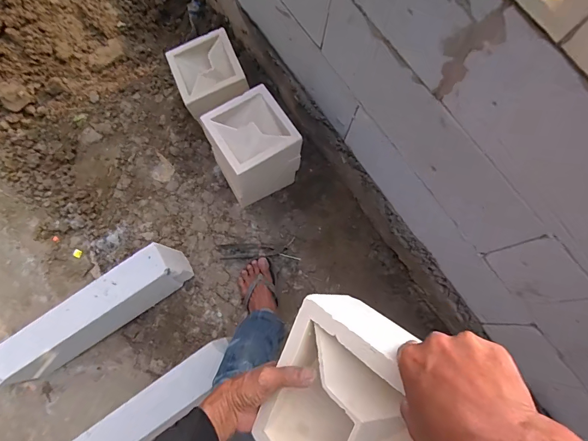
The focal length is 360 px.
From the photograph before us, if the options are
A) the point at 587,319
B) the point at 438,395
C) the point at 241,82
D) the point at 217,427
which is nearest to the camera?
the point at 438,395

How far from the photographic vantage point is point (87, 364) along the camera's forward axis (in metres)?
1.106

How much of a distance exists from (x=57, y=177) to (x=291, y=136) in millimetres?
898

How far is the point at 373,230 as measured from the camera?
1116 millimetres

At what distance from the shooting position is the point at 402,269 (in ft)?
3.581

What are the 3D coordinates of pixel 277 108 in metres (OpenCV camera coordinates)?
(-0.046, -0.290, 0.933)

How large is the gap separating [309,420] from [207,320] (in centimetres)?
72.6

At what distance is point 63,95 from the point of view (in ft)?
4.035

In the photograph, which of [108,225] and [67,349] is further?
[108,225]

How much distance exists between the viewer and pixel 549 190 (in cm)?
56.1

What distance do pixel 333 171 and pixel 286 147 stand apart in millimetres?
280

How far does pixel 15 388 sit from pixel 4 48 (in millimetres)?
1092

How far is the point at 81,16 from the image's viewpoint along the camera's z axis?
1.235 m

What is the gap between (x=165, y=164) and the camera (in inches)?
47.22

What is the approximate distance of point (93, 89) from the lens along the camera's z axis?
1.233m

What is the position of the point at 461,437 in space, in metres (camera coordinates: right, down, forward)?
(0.111, 0.145, 0.250)

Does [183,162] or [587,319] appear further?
[183,162]

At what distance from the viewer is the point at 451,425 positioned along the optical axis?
0.258m

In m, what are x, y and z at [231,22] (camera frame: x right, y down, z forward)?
(-0.213, -0.667, 1.204)

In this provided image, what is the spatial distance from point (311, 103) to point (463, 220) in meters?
0.519

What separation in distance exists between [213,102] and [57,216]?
70.7 centimetres

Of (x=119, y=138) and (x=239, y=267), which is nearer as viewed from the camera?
(x=239, y=267)

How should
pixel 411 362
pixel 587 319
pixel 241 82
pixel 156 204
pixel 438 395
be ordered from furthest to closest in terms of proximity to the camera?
pixel 156 204 > pixel 241 82 > pixel 587 319 > pixel 411 362 > pixel 438 395
